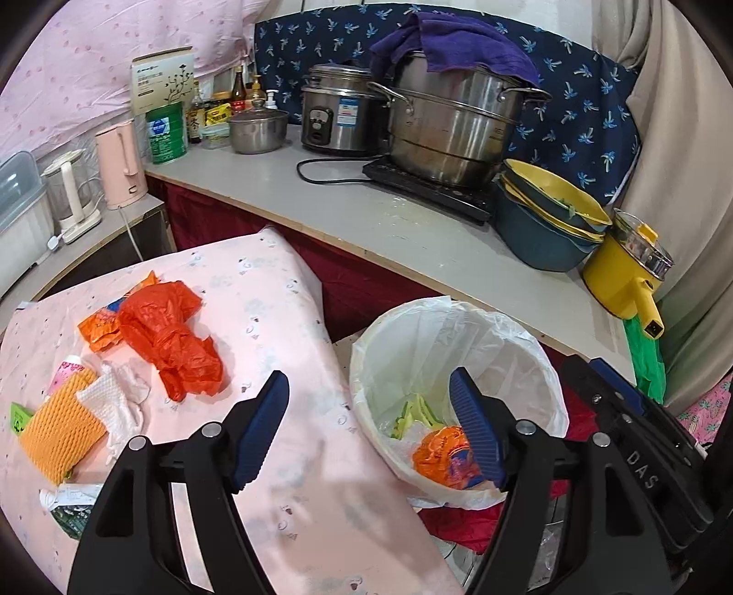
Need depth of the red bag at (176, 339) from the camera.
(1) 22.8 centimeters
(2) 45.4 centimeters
1

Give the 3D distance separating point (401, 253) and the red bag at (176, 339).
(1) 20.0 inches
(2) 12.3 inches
2

